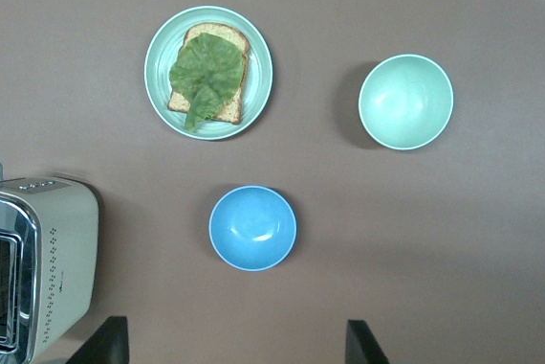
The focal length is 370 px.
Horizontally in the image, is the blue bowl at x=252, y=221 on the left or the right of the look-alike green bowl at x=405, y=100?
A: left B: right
A
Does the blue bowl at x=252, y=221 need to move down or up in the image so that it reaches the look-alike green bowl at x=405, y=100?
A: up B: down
A
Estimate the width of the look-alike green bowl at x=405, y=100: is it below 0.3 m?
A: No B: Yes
B
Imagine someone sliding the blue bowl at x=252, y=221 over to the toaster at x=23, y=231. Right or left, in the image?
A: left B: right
A
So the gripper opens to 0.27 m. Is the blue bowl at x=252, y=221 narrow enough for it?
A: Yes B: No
A
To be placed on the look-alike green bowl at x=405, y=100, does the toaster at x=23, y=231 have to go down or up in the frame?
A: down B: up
B
